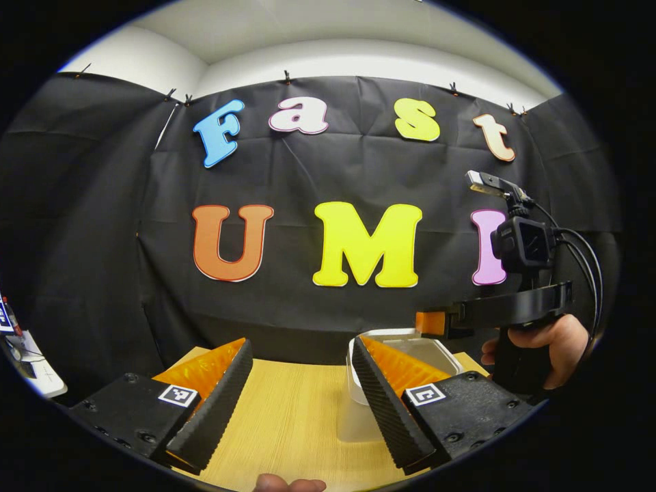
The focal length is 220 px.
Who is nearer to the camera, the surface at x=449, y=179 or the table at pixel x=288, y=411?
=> Should be the table at pixel x=288, y=411.
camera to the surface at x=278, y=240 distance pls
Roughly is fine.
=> It's about 66 cm away.
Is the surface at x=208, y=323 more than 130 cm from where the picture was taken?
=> no
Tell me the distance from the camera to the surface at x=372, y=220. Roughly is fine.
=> About 66 cm.
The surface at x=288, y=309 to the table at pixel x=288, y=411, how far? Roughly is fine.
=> Close to 35 cm.
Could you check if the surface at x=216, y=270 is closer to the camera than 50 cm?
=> no
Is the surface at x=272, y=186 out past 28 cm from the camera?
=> yes
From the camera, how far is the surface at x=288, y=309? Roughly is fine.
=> Depth: 64 cm.
